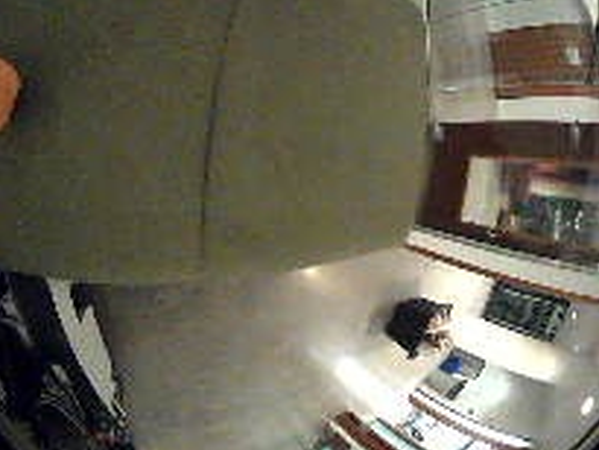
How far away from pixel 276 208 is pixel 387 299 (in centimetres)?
151.3

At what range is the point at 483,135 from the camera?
3.568 feet

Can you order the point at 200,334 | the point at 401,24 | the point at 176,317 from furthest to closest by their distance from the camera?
the point at 200,334
the point at 176,317
the point at 401,24

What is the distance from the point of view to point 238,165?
0.989ft

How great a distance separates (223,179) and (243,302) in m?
0.755

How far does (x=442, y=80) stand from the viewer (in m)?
1.364

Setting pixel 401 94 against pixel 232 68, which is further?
pixel 401 94

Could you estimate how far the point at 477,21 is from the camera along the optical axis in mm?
866

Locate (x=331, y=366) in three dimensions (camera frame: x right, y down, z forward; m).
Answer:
(0.216, 1.013, 1.460)

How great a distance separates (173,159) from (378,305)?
1.602 meters

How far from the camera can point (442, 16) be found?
3.424 feet

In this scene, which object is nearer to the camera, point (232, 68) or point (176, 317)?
point (232, 68)

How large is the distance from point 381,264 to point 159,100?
144.3cm

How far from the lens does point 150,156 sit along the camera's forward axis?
0.237 m

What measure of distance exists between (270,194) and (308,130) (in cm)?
12.6

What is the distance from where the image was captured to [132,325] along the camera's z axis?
27.45 inches

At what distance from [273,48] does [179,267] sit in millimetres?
361

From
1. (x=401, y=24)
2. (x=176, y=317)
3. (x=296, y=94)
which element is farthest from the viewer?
(x=176, y=317)

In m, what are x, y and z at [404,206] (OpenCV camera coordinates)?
(0.289, -0.042, 0.572)

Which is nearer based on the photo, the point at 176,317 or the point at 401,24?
the point at 401,24

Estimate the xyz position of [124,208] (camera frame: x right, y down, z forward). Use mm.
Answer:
(-224, -8, 239)

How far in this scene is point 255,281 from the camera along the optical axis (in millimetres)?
932

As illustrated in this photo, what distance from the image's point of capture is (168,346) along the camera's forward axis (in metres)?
0.797
